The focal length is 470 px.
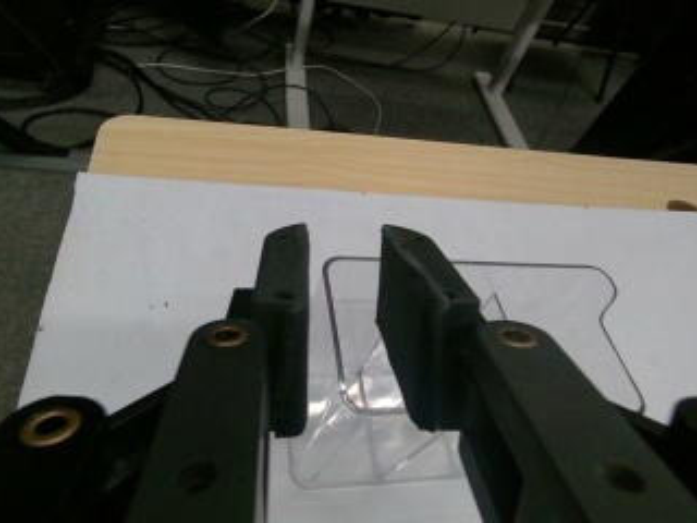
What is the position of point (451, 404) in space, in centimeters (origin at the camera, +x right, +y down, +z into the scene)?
(1.8, 2.5, 8.4)

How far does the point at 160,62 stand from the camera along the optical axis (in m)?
1.522

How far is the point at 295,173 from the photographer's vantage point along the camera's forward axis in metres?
0.385

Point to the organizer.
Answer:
(523, 317)

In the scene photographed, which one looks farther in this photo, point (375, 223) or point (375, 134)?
point (375, 134)

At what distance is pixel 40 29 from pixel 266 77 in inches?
26.73

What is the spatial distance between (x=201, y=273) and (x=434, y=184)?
227 millimetres

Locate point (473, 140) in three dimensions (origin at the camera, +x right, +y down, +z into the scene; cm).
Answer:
(40.9, -39.9, 159.5)

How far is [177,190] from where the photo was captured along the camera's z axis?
1.041 feet

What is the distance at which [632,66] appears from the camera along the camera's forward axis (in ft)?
7.241

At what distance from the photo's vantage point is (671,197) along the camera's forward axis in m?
0.503

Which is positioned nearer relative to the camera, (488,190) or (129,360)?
(129,360)

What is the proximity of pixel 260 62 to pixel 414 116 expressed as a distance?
22.35 inches

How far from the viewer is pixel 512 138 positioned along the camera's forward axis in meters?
1.581

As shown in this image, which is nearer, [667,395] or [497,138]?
[667,395]

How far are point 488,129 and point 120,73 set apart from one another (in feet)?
4.095

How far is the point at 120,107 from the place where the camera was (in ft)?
4.572

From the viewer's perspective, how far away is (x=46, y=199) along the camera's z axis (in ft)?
3.626
